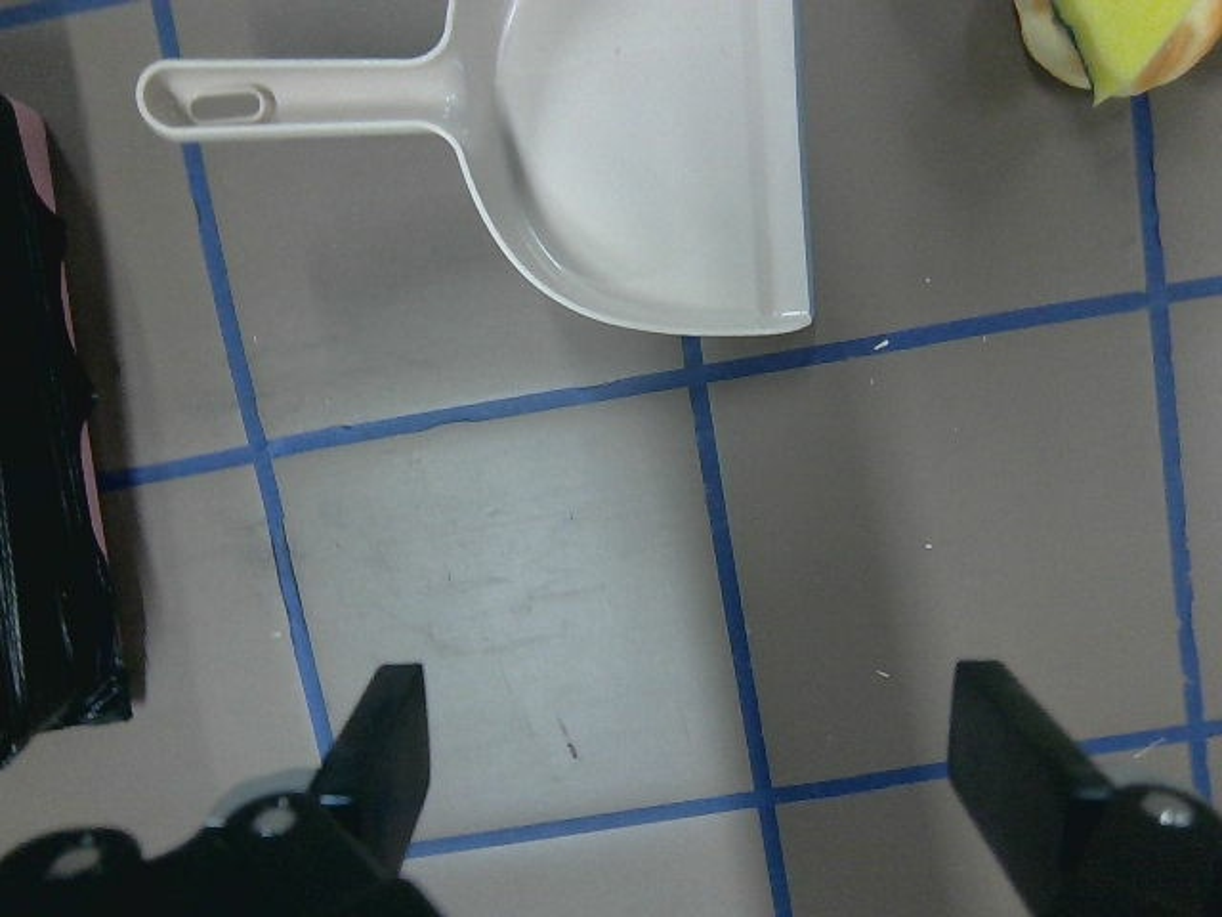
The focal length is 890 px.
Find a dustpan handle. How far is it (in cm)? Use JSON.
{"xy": [193, 100], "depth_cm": 37.8}
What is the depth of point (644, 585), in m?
0.484
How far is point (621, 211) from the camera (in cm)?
45.7
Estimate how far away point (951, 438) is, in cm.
46.9
